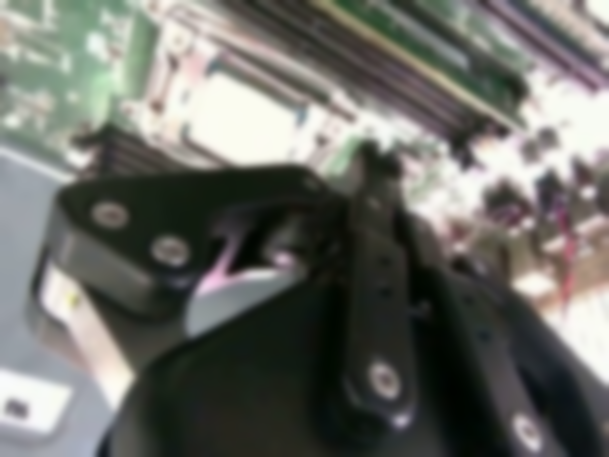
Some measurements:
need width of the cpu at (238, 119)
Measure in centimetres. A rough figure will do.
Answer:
4
